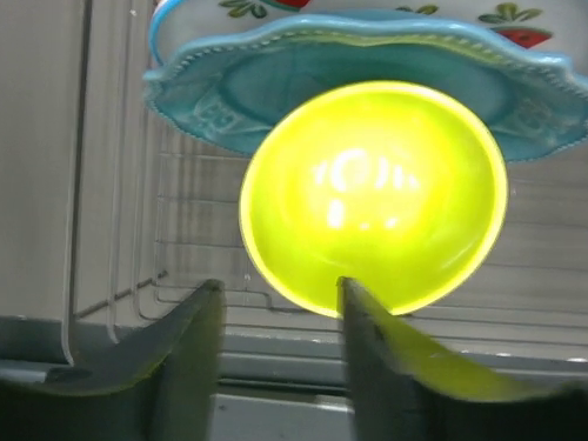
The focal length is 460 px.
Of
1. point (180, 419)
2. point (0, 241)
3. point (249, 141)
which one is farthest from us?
point (0, 241)

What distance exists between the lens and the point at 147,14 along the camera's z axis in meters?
0.328

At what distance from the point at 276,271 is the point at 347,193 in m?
0.049

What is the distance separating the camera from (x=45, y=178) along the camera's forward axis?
0.324 meters

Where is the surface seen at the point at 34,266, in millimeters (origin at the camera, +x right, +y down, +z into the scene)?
(-188, 33, 324)

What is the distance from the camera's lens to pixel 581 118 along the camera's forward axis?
18.6 centimetres

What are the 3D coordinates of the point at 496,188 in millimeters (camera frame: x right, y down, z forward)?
(81, -13, 186)

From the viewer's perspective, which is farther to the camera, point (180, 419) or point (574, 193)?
point (574, 193)

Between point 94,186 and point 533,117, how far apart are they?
0.910 feet

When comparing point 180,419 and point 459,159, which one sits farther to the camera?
point 459,159

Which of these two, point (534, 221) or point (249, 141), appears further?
point (534, 221)

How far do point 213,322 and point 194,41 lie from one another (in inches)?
3.58

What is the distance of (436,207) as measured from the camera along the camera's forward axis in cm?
20.8

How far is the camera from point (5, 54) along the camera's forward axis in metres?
0.321

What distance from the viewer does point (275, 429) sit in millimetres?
333

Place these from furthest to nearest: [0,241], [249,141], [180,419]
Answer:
[0,241], [249,141], [180,419]

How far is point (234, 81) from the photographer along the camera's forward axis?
21.5cm

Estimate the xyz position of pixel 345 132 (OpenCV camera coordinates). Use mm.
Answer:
(21, -37, 194)

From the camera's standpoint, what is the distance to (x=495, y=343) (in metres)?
0.346

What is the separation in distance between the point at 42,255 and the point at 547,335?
1.244 ft

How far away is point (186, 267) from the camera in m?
0.330

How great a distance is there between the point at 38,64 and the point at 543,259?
0.397 meters

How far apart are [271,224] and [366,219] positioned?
4.5 cm
